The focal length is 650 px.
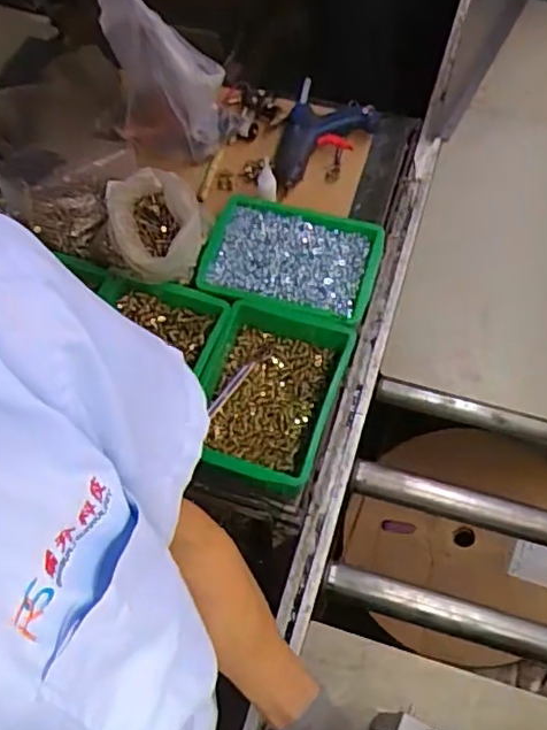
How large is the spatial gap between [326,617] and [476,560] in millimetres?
340

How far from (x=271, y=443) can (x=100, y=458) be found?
557 mm

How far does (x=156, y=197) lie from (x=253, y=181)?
0.214 meters

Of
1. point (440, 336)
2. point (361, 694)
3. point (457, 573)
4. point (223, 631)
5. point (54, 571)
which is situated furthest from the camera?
point (440, 336)

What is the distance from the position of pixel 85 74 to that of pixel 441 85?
0.639 metres

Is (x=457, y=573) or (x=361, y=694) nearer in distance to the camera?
(x=361, y=694)

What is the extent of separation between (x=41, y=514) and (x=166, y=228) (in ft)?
2.305

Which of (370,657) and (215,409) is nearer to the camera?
(370,657)

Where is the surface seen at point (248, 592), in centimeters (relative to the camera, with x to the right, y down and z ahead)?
(-2.1, 19.3, 54.3)

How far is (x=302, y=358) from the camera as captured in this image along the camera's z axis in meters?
0.935

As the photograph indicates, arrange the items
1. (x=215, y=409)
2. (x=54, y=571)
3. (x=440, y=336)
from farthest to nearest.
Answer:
(x=440, y=336), (x=215, y=409), (x=54, y=571)

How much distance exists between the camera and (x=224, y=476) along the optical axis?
82.3cm

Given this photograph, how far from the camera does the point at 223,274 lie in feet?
3.153

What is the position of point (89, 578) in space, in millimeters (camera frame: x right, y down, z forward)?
(-88, 103, 308)

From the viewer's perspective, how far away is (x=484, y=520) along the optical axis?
876 millimetres

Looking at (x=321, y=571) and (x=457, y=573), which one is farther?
(x=457, y=573)

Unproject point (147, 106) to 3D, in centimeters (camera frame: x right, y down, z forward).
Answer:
(-21.0, -43.1, 111.0)

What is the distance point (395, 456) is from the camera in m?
1.117

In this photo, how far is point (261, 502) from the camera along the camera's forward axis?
33.04 inches

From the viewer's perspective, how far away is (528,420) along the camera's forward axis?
0.924 metres

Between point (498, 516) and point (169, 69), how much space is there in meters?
0.785

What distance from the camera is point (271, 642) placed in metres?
0.562

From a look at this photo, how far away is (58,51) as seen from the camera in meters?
1.176
